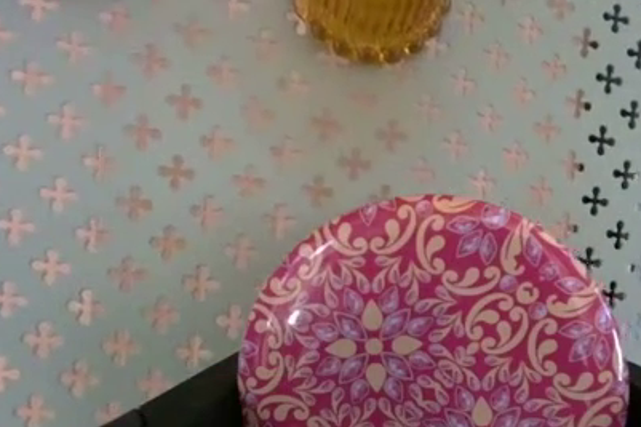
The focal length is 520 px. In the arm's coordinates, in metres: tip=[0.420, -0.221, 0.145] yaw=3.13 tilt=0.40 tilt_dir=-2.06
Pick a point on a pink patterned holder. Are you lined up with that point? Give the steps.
Pink patterned holder: at (433, 376)
Spot straight below the gripper: (429, 369)
Gap right in the picture ≈ -0.008 m
Gap up in the picture ≈ 0.005 m
Picture right, in the arm's axes = (cos(yaw), sin(yaw)) = (cos(3.13), sin(3.13)) = (-1.000, 0.012)
Picture up, in the arm's axes = (-sin(yaw), cos(yaw)) = (-0.012, -1.000)
Move = gap right × picture right + gap up × picture up = -0.008 × (-1.000, 0.012) + 0.005 × (-0.012, -1.000) = (0.008, -0.005) m
New position = tip + move = (0.420, -0.221) + (0.008, -0.005) = (0.428, -0.226) m
Distance to move = √(0.008² + (-0.005)²) = 0.009 m
Lined up (within 0.02 m)? 0.009 < 0.02, so yes
